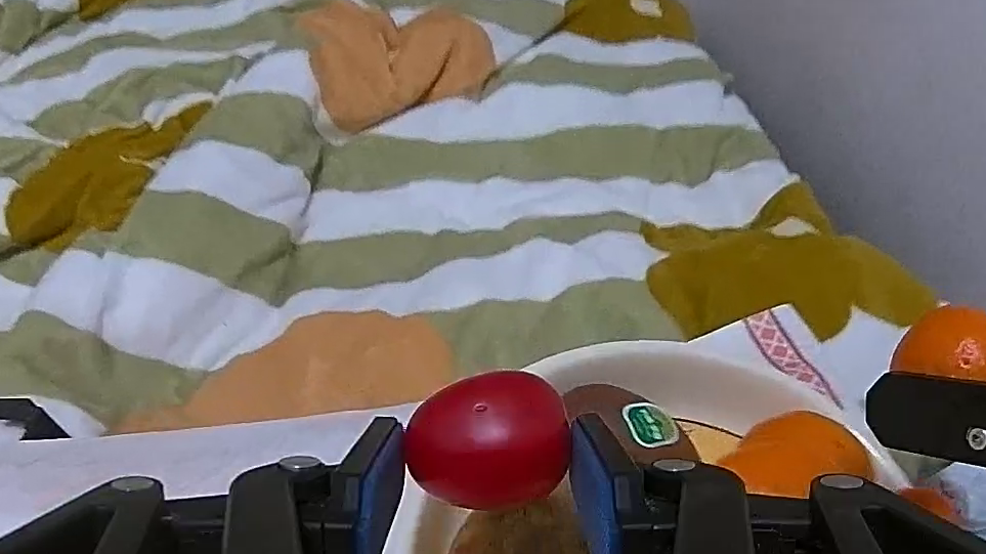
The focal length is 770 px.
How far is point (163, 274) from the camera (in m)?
0.512
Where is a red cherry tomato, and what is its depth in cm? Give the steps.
Pixel: (488, 442)
Endpoints: (471, 376), (502, 508)
Span in pixels = sqrt((502 - 471)**2 + (508 - 376)**2) = 136 px
Actual span ~ 2.7 cm
Depth = focal length * actual span / span in pixels = 770 * 2.7 / 136 = 15.3 cm
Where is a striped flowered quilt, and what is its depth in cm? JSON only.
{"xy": [175, 179], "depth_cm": 57.7}
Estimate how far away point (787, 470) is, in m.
0.241
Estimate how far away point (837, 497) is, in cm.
9.5
